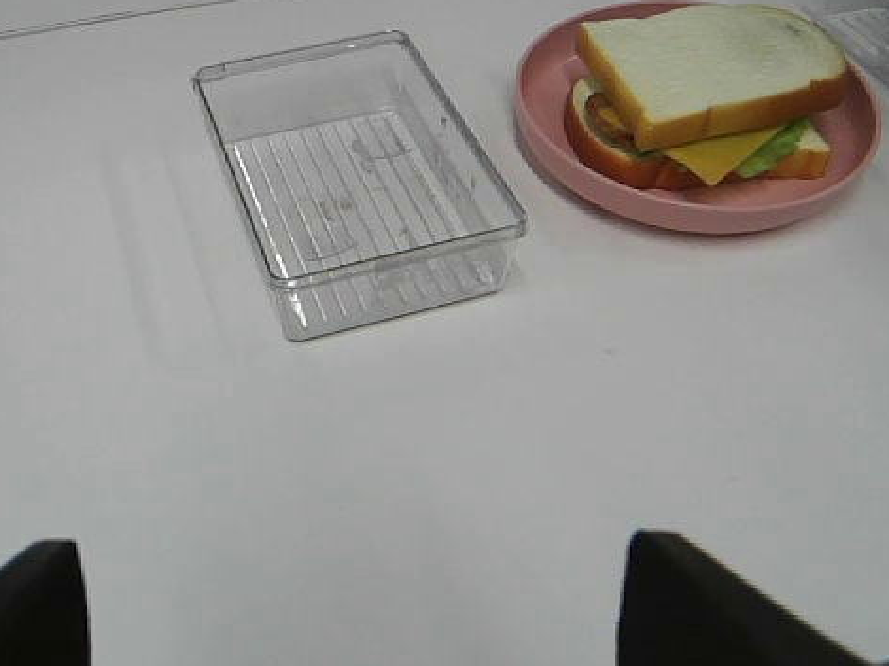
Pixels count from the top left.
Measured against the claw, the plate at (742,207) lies right.
